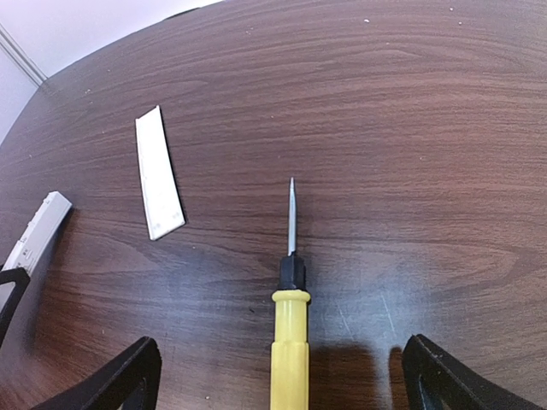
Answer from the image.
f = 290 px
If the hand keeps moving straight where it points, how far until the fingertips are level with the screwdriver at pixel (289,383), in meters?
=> 0.010m
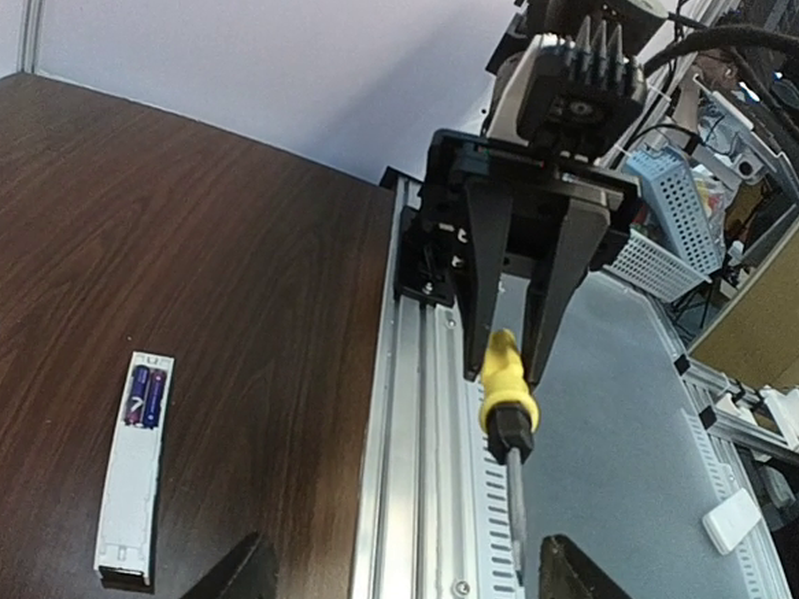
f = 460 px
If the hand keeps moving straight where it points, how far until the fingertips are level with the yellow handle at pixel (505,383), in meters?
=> 0.065m
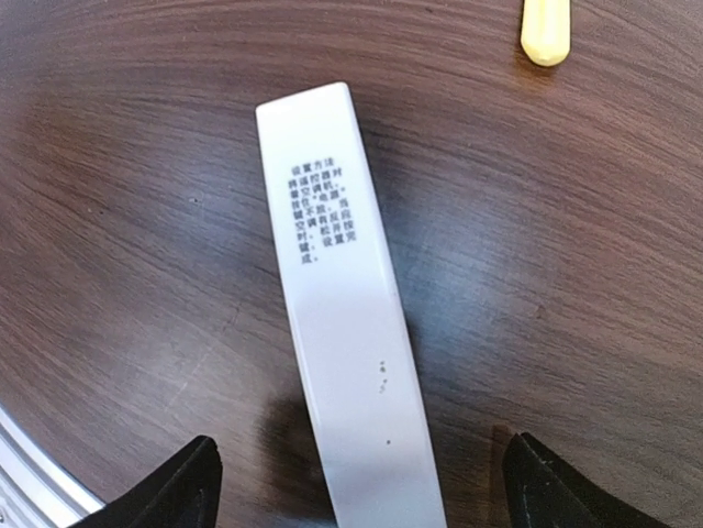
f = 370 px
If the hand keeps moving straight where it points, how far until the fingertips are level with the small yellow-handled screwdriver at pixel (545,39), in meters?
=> 0.069m
